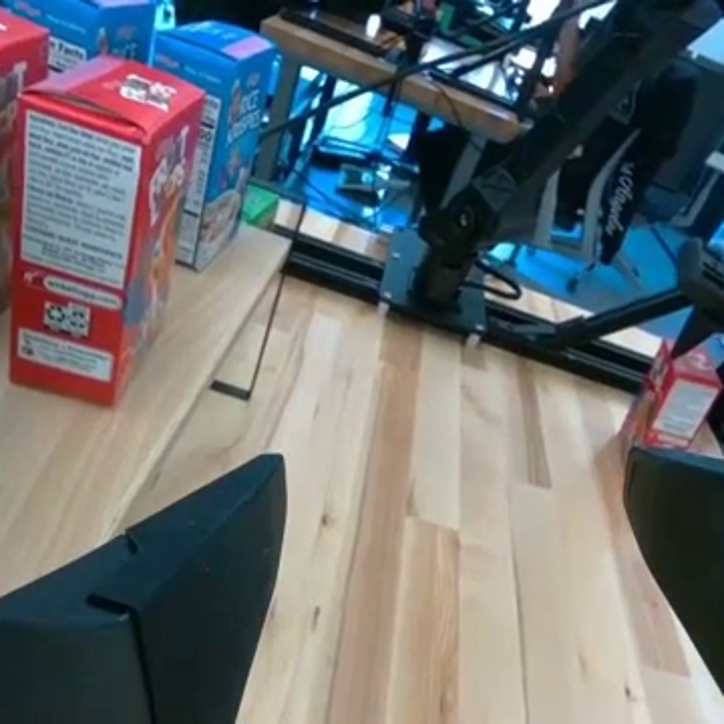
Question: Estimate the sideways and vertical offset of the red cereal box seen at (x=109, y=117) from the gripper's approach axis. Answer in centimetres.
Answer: 10.4 centimeters to the left / 6.0 centimeters up

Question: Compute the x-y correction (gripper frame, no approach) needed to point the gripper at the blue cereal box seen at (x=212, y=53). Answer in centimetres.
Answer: 10.1 centimeters to the left / 9.3 centimeters up

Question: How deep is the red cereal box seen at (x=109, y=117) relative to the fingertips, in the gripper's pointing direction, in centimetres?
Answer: 13.0 centimeters

